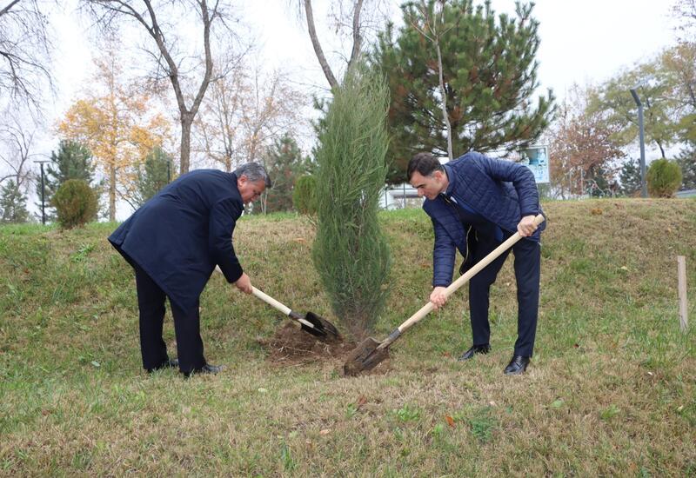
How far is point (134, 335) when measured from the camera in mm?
6051

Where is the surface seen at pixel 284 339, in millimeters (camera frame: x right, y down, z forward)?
(-679, 1067, 5586)

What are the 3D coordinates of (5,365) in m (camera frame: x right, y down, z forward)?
(-3.45, 1.27, 5.30)

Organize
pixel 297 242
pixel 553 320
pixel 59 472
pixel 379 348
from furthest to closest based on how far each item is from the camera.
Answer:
pixel 297 242
pixel 553 320
pixel 379 348
pixel 59 472

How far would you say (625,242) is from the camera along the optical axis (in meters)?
8.94

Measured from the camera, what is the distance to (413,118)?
13.6m

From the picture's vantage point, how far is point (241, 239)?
27.3ft

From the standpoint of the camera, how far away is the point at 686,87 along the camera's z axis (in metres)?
34.9

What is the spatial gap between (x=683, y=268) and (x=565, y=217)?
5396 mm

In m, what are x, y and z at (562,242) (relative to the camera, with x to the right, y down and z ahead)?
(3.59, 0.07, 8.82)

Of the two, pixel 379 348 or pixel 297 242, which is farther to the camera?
pixel 297 242

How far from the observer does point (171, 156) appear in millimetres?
34344

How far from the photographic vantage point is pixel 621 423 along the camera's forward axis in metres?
3.22

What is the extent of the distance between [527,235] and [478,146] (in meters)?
10.4

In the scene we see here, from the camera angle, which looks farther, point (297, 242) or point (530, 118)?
point (530, 118)

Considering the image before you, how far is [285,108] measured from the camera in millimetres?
33031

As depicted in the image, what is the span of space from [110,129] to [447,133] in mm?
25720

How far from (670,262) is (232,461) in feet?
27.0

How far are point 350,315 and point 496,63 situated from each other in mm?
9847

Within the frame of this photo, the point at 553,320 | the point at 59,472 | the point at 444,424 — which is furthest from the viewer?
the point at 553,320

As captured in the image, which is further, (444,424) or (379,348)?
(379,348)

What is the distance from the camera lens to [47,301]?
666 cm

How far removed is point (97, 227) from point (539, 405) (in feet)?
27.7
